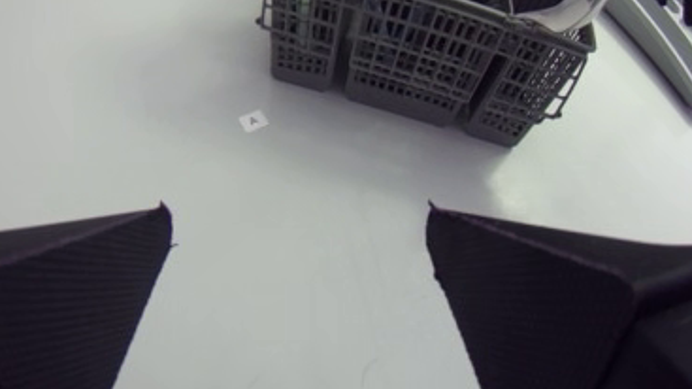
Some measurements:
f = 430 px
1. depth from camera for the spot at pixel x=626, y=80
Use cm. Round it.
~41 cm.
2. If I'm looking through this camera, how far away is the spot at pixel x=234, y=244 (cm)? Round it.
~26 cm.
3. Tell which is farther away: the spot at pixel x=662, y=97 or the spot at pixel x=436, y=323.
The spot at pixel x=662, y=97.
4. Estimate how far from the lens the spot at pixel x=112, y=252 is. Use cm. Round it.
~7 cm.
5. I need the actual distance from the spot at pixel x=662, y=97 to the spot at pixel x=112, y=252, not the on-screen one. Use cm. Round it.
~56 cm.
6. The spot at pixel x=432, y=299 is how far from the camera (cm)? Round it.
~27 cm.
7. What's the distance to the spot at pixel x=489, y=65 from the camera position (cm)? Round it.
~27 cm.
